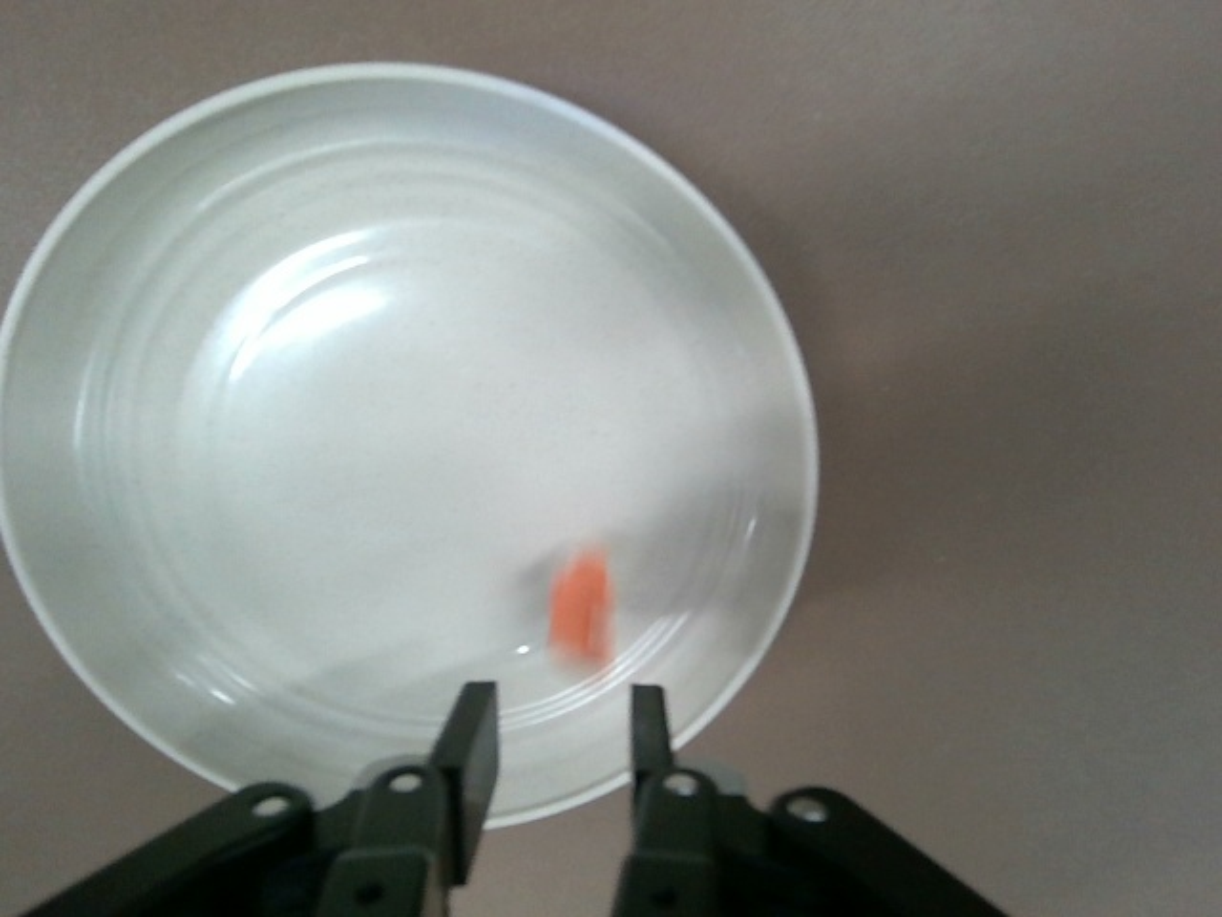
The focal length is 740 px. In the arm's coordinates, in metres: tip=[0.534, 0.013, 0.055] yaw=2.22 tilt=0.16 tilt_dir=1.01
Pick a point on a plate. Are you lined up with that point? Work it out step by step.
Plate: pixel (384, 339)
Spot straight below the gripper: (565, 623)
Gap right in the picture ≈ -0.044 m
Gap up in the picture ≈ 0.081 m
Picture right, in the arm's axes = (cos(yaw), sin(yaw)) = (cos(2.22), sin(2.22)) = (-0.605, 0.797)
Picture up, in the arm's axes = (-sin(yaw), cos(yaw)) = (-0.797, -0.605)
Move = gap right × picture right + gap up × picture up = -0.044 × (-0.605, 0.797) + 0.081 × (-0.797, -0.605) = (-0.038, -0.084) m
New position = tip + move = (0.534, 0.013) + (-0.038, -0.084) = (0.496, -0.071) m
Distance to move = √((-0.038)² + (-0.084)²) = 0.092 m
Lined up (within 0.02 m)? 0.092 ≥ 0.02, so no
